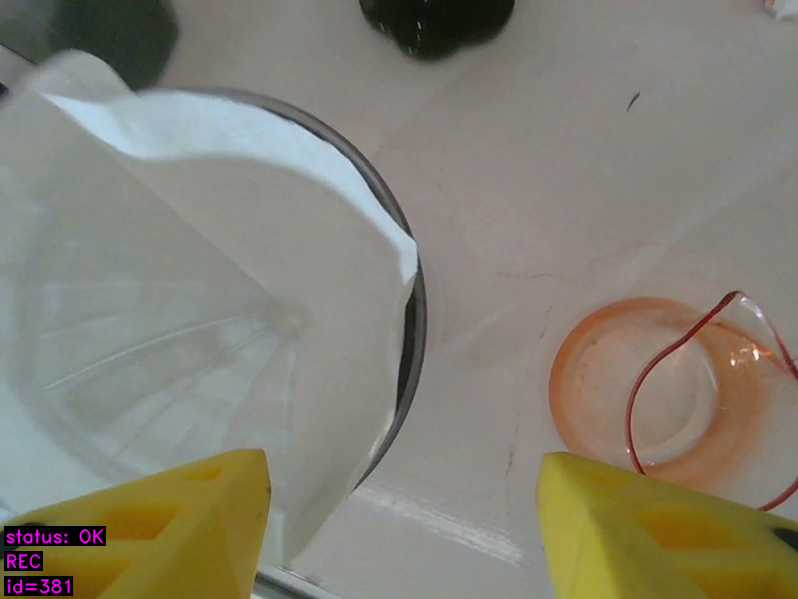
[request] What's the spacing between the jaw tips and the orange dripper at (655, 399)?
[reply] The separation between the fingertips and the orange dripper at (655, 399) measures 0.236 meters.
